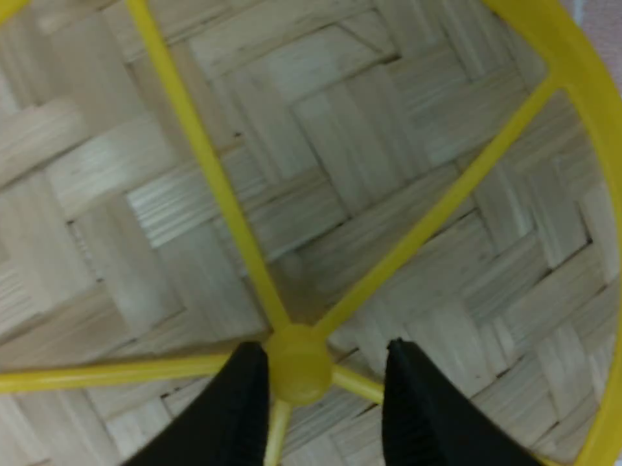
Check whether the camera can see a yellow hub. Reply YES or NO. YES
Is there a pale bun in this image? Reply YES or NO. NO
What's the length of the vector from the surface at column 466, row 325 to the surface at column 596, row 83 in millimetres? 76 millimetres
